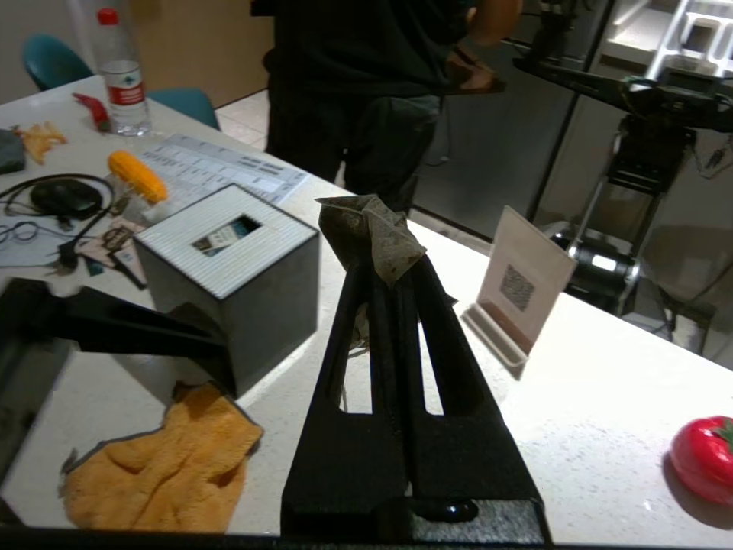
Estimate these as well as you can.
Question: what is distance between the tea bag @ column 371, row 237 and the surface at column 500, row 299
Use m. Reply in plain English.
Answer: That's roughly 0.503 meters.

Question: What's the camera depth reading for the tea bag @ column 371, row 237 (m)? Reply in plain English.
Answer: Roughly 0.113 meters.

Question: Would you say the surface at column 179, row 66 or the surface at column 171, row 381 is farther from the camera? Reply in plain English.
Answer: My answer is the surface at column 179, row 66.

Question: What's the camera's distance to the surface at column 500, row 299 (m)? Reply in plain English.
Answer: The depth is 0.590 meters.

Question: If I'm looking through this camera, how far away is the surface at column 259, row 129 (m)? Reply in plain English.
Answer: 2.476 meters from the camera.

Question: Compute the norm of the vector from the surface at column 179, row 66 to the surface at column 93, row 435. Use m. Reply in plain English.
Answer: Close to 2.234 meters.

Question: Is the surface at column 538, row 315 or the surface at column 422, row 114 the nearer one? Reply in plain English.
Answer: The surface at column 538, row 315, I think.

